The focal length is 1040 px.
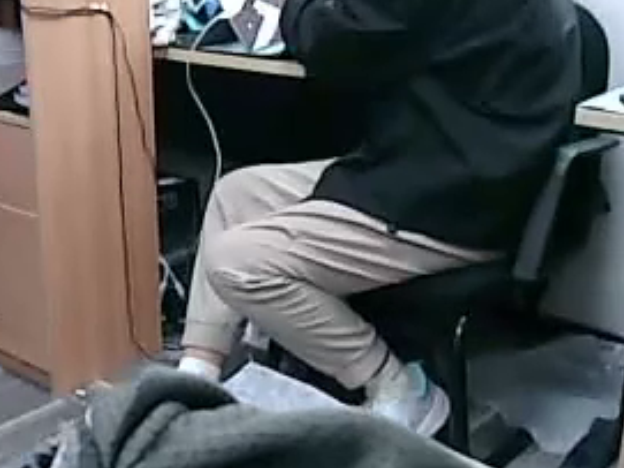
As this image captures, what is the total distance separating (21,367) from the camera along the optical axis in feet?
7.247

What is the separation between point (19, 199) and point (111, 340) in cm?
36.9

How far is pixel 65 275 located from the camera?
81.98 inches

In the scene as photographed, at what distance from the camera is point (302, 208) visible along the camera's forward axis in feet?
5.635

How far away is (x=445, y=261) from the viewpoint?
1701 mm

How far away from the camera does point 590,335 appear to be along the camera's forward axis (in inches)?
93.24

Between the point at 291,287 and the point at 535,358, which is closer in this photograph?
the point at 291,287

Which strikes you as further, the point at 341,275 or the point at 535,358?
the point at 535,358

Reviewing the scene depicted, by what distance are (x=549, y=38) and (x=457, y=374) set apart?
556 millimetres

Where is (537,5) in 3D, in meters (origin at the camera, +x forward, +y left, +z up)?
(1.657, -0.332, 0.340)

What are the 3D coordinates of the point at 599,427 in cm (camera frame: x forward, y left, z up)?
(200.2, -51.8, -35.4)

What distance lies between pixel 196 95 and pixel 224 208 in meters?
0.404

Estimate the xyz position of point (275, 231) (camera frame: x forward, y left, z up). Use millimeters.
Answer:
(1701, 59, 4)

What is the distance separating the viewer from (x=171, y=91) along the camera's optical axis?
2.315m

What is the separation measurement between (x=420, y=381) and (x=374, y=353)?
106 mm

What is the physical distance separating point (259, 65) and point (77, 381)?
766mm

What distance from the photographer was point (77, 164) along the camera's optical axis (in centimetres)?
204.1

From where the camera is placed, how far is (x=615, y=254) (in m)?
2.280

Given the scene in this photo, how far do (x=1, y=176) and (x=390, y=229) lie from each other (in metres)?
0.860

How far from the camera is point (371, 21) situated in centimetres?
166.2
